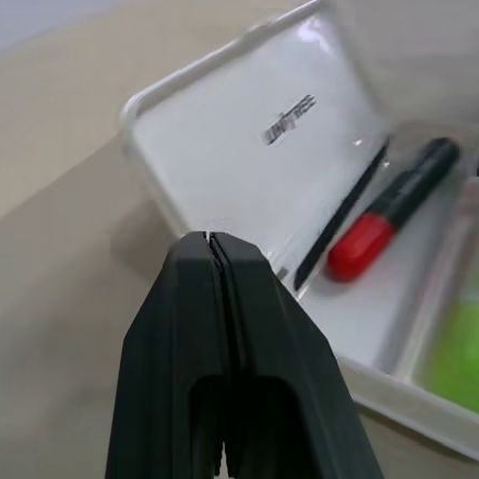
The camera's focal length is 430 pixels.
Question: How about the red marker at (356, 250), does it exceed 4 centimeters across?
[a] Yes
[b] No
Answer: b

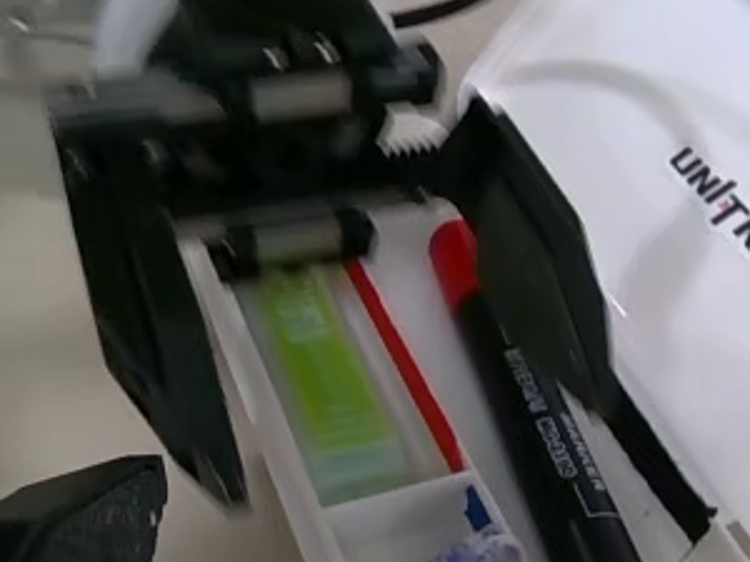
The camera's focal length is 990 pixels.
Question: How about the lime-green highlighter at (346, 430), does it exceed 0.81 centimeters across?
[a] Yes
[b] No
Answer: a

